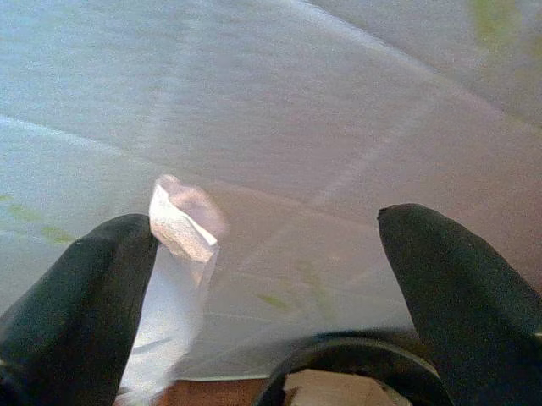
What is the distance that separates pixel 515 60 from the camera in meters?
0.13

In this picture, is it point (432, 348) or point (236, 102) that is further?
point (236, 102)

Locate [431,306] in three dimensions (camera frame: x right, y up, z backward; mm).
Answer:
(37, -25, -78)

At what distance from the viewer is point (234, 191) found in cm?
17.9

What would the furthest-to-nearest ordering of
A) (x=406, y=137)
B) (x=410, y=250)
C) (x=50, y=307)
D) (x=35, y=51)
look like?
(x=406, y=137), (x=35, y=51), (x=410, y=250), (x=50, y=307)

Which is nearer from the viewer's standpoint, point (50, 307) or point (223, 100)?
point (50, 307)

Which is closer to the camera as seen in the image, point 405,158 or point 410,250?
point 410,250

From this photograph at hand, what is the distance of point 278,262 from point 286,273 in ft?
0.06

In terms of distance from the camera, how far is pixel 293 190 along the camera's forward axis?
0.602 ft

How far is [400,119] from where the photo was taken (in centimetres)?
15.1

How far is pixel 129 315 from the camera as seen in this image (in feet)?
0.26

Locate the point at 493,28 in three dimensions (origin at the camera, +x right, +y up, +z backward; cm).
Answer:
(8.0, 6.1, -12.2)

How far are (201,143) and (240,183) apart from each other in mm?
32

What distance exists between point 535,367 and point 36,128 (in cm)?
17.5

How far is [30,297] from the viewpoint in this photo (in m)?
0.06

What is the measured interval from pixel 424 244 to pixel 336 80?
7.9 centimetres

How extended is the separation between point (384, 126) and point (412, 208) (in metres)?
0.07

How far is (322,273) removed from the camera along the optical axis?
26.0 cm

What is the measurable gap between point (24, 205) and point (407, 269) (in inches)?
7.50

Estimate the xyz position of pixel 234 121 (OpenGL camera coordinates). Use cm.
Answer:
(-1.5, 3.3, -14.4)

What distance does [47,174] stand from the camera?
164 millimetres

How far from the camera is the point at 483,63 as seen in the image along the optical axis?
0.434 ft

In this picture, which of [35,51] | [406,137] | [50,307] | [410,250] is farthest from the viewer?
[406,137]
